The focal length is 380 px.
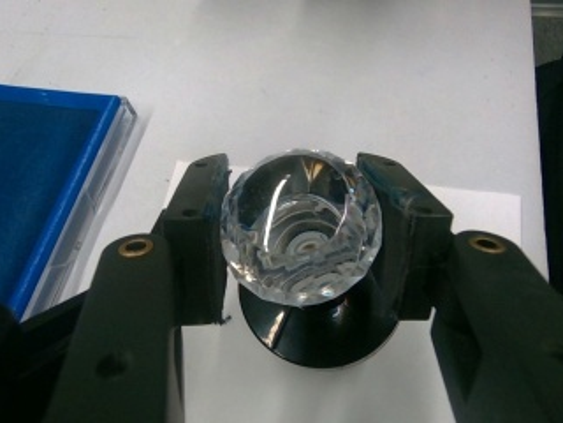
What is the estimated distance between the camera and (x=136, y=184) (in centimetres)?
17.8

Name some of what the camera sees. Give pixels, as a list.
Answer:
- crystal-knobbed stamp [301,228]

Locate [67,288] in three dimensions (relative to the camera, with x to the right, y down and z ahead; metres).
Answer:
(-0.091, 0.033, 0.160)

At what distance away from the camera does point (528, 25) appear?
0.191m

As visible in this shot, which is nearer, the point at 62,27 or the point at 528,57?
the point at 528,57

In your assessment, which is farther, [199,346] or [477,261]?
[199,346]

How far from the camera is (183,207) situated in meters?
0.084

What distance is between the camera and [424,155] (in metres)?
0.168

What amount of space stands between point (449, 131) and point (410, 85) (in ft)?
0.100

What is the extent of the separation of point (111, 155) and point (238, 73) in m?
0.077

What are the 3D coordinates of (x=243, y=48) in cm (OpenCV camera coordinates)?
(-2.1, -8.8, 20.6)

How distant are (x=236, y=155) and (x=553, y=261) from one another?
0.450 ft

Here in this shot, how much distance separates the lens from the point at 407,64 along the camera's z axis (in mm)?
189

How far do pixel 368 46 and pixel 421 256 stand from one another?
149mm

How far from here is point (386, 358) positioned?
0.449 ft

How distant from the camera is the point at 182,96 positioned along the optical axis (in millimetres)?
197

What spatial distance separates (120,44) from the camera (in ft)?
0.714

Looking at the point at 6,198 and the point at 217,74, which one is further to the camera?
the point at 217,74
